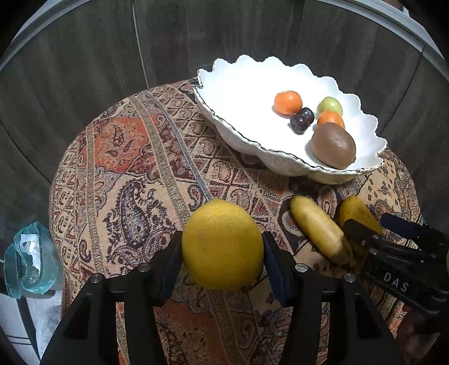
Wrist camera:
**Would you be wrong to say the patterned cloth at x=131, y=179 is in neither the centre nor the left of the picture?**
Yes

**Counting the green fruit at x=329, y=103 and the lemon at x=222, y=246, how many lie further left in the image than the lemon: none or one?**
None

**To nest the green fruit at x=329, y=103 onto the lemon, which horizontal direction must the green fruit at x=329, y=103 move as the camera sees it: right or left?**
Left

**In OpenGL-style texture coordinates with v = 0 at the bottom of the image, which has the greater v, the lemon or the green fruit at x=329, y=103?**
The green fruit

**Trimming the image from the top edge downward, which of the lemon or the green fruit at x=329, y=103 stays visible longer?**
The lemon

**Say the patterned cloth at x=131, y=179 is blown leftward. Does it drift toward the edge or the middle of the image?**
The edge

